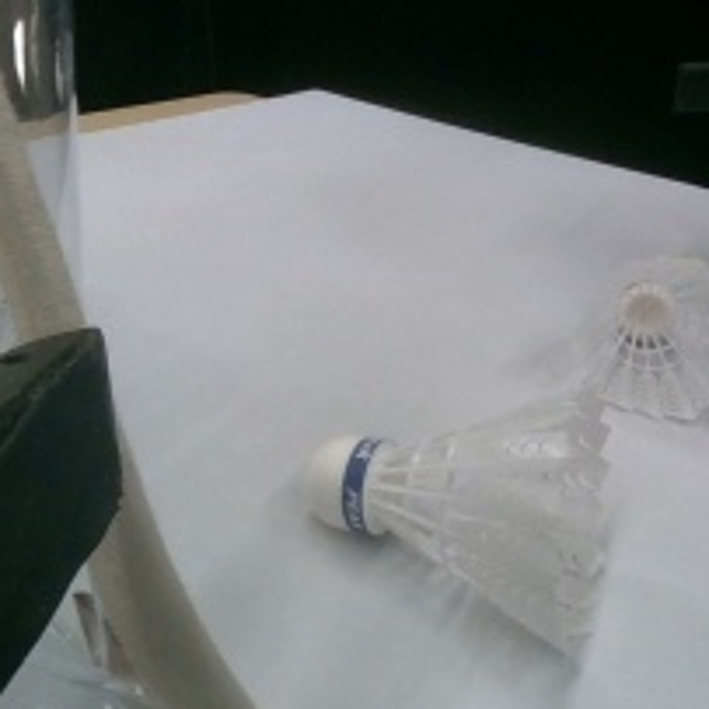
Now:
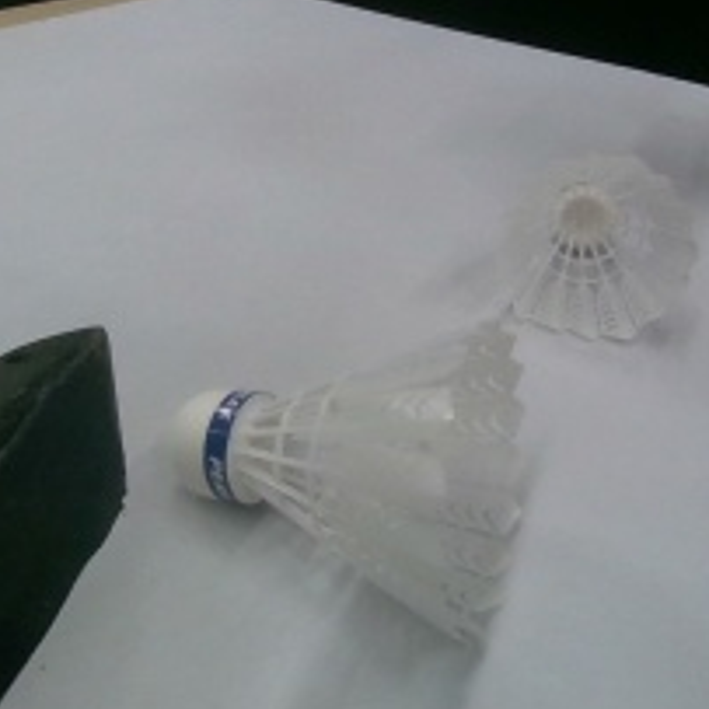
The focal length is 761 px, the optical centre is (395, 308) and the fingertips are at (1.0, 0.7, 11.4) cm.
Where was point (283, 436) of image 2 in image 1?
[413, 475]
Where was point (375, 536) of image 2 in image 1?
[493, 557]
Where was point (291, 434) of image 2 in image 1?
[420, 474]
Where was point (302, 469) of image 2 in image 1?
[428, 504]
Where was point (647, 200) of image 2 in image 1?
[707, 298]
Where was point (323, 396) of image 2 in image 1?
[447, 442]
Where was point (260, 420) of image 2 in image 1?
[391, 462]
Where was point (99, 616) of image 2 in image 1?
[252, 619]
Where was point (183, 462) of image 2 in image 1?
[322, 495]
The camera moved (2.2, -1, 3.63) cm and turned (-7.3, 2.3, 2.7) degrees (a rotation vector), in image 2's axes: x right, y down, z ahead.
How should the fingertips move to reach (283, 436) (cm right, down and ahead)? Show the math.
Same point in image 1: (413, 475)
Lens distortion: small
Without the rotation = (413, 475) rotated by (7.3, -2.3, -2.7) degrees = (388, 375)
Parallax in x = 388 - 283 = 105 px
Pixels from centre = 388 - 395 = -7 px
Depth = (focal length · move right - pixels from centre · move ahead) / parallax = (761 · 2.2 - (-7) · 3.63) / 105 = (1674.2 - (-25.41)) / 105 = 1699.61 / 105 = 16.2 cm
Right of the camera = (x - centre x) · depth / focal length = (283 - 395) · 16.2 / 761 = -2.4 cm
Down from the camera = (y - centre y) · depth / focal length = (436 - 308) · 16.2 / 761 = 2.7 cm
Offset = (right, down, depth) - fingertips = (-2.4, 2.7, 16.2) - (1.0, 0.7, 11.4) = (-3.4, 2.0, 4.8) cm
Between the fingers? no
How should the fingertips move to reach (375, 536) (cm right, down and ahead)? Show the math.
Same point in image 1: (493, 557)
Lens distortion: small
Without the rotation = (493, 557) rotated by (7.3, -2.3, -2.7) degrees = (468, 449)
Parallax in x = 468 - 375 = 93 px
Pixels from centre = 468 - 395 = 73 px
Depth = (focal length · move right - pixels from centre · move ahead) / parallax = (761 · 2.2 - 73 · 3.63) / 93 = (1674.2 - 264.99) / 93 = 1409.21 / 93 = 15.2 cm
Right of the camera = (x - centre x) · depth / focal length = (375 - 395) · 15.2 / 761 = -0.4 cm
Down from the camera = (y - centre y) · depth / focal length = (536 - 308) · 15.2 / 761 = 4.6 cm
Offset = (right, down, depth) - fingertips = (-0.4, 4.6, 15.2) - (1.0, 0.7, 11.4) = (-1.4, 3.9, 3.8) cm
Between the fingers? no
